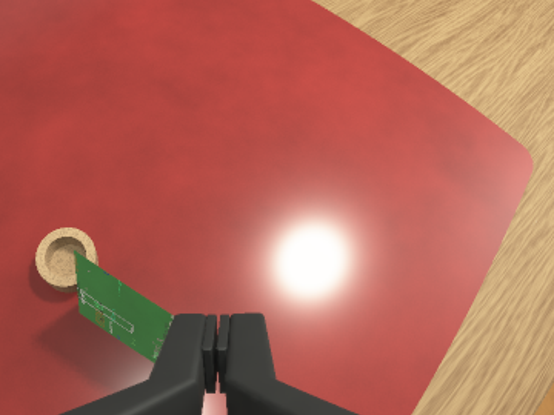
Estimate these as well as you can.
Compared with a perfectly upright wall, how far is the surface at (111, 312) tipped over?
roughly 14 deg
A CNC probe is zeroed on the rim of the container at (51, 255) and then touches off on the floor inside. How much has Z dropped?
roughly 0.01 m
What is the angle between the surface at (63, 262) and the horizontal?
roughly 0 deg
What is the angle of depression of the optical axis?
roughly 62 deg
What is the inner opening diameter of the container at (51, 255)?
roughly 0.02 m
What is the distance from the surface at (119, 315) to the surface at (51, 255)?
roughly 0.06 m
